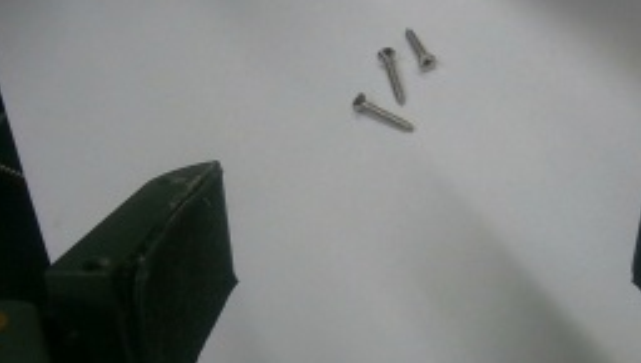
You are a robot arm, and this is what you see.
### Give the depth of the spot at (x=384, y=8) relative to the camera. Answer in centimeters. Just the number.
22.7

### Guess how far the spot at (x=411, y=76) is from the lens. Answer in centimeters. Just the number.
20.1

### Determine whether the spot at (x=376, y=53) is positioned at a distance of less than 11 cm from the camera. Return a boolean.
False

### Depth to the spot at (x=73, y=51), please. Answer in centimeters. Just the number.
29.6

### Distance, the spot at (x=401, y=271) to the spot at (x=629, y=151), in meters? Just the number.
0.077

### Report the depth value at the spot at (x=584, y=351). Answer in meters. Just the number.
0.127

